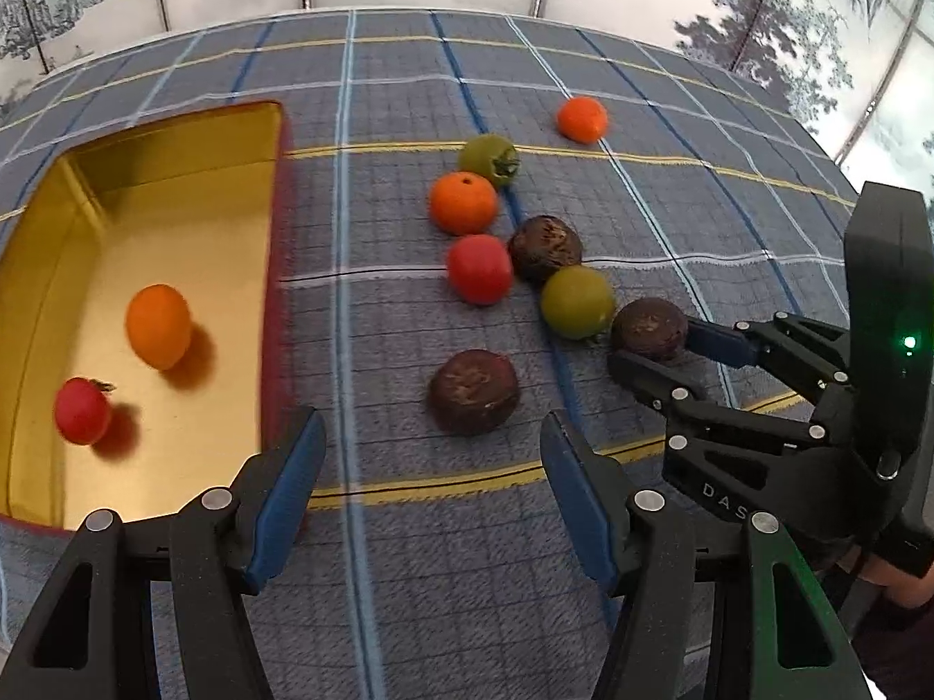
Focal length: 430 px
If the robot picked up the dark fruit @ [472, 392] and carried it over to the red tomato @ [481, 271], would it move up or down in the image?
up
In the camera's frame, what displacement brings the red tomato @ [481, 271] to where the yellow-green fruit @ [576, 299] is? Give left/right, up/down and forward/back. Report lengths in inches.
right by 1.7, down by 0.5, back by 0.4
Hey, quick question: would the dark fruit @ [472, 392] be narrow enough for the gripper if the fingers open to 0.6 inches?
Nope
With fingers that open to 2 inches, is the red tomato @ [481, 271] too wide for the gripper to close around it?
Nope
